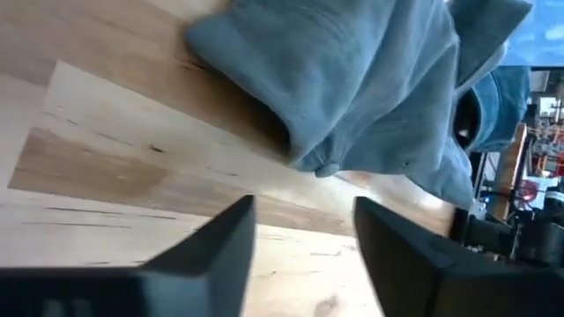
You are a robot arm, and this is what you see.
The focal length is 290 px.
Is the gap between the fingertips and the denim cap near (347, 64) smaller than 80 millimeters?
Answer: Yes.
